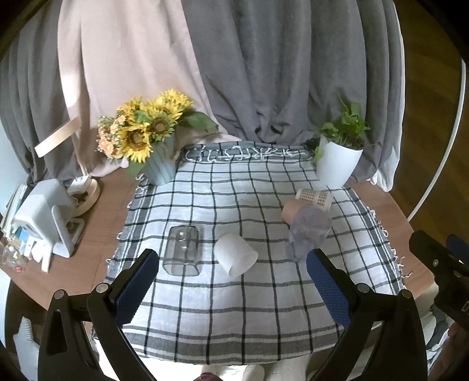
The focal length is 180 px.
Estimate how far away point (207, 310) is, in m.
0.284
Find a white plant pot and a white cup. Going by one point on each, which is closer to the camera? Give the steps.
White plant pot: pixel (336, 167), depth ≈ 46.3 cm
White cup: pixel (236, 255), depth ≈ 30.0 cm
Depths: 30.0 < 46.3
Closer to the camera: white cup
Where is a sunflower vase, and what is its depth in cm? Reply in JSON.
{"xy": [159, 167], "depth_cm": 48.9}
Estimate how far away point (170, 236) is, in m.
0.380
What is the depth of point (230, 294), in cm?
30.8
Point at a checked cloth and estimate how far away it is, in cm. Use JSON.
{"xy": [234, 316], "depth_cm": 27.6}
